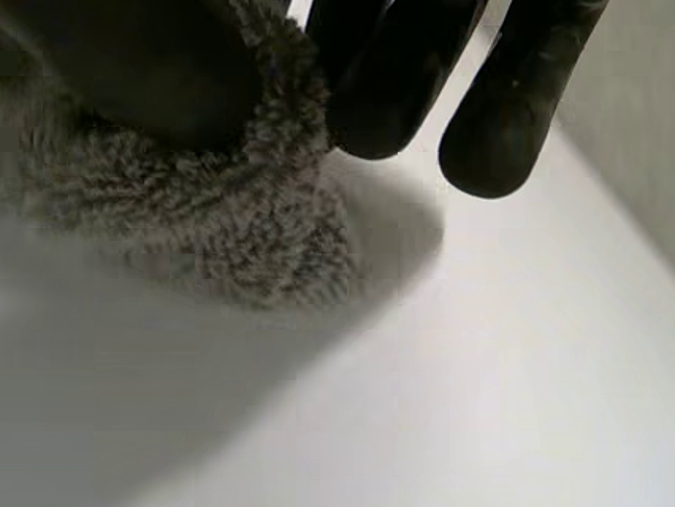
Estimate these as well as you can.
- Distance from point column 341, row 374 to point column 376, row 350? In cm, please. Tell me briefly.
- 2.6 centimetres
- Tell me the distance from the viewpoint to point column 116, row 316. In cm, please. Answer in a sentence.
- The camera is 19.2 centimetres from point column 116, row 316.
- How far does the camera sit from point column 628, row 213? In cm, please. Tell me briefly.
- Close to 62.8 centimetres.
